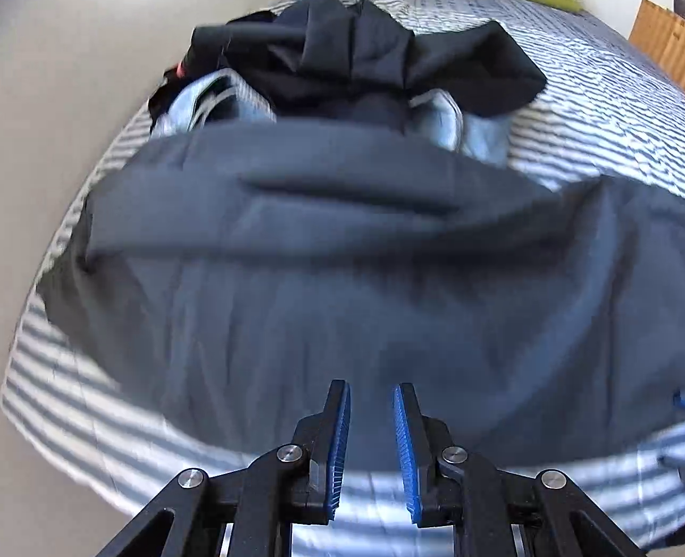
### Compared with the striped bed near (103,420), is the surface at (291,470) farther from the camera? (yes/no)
No.

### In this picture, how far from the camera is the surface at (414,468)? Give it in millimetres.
67 millimetres or so.

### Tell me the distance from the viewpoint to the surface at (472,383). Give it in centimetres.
Close to 15.7 centimetres.

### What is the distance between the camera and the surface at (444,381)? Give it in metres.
Estimated at 0.160 metres.

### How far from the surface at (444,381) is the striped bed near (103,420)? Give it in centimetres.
About 26.7 centimetres.

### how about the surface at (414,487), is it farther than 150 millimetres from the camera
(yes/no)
No.

